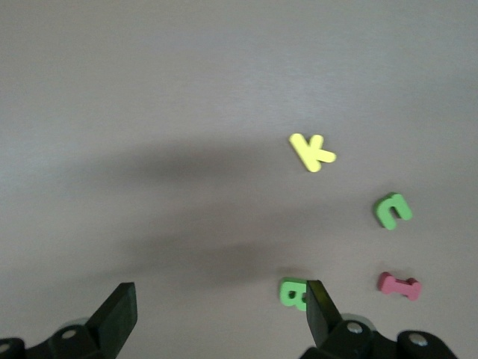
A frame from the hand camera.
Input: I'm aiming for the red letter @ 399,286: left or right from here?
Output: Right
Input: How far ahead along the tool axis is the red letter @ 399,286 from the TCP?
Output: 6.9 centimetres
